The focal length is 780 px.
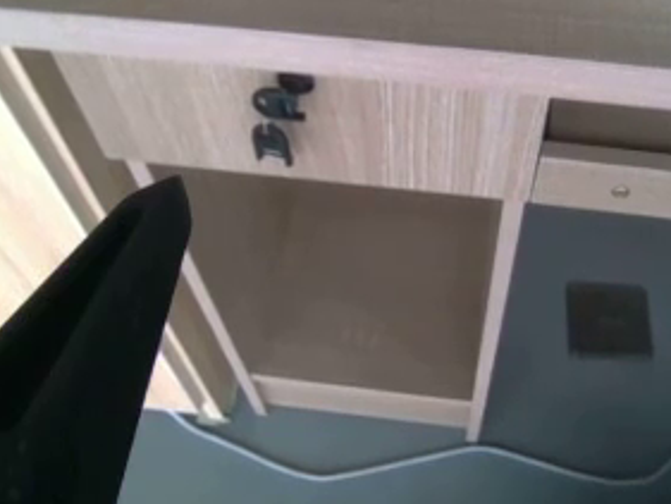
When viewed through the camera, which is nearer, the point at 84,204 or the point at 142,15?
the point at 142,15

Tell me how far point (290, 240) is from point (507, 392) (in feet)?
1.152

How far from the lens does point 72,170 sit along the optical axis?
593 mm

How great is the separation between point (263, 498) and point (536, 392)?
375 millimetres

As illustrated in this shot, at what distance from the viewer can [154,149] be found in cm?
54.4

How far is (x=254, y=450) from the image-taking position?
104.0 centimetres

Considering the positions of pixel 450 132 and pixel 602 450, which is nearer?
pixel 450 132

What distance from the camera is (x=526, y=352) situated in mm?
1061

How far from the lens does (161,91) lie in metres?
0.489

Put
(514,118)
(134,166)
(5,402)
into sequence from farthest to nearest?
(134,166), (514,118), (5,402)

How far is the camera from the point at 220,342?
86.2cm

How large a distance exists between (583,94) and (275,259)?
624 mm

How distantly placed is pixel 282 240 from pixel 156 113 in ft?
1.680

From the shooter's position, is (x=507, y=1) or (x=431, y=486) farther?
(x=431, y=486)

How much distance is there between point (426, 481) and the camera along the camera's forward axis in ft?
3.255

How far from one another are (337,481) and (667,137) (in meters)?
0.674

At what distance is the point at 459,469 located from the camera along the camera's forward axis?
0.994 metres

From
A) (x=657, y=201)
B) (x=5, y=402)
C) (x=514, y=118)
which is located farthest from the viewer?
(x=657, y=201)

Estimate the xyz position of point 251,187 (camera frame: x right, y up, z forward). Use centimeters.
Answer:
(-8.6, 6.7, 85.4)

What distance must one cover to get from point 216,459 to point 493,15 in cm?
78.2

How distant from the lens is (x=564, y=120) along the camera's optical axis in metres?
0.478

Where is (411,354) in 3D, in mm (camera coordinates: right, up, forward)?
(95, -124, 943)

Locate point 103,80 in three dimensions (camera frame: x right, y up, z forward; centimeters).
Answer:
(-13.8, 10.4, 49.1)
